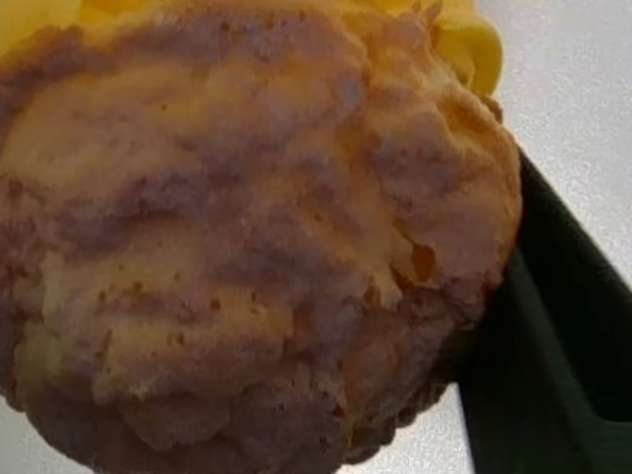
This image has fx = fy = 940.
When the surface at <561, 111> and the surface at <493, 285> are compared by camera distance, the farther is the surface at <561, 111>.
Seen from the camera, the surface at <54, 257> lies at a depth of 8.8 centimetres.
The z-distance from the camera to the bun at <220, 217> is 8.7 centimetres.
From where the picture was taken, the surface at <187, 289> is about 8.7 centimetres away.
Measured from the camera, the surface at <221, 36> is 8.6 centimetres away.
The distance between the lens and the surface at <505, 184> is 9.8 centimetres.
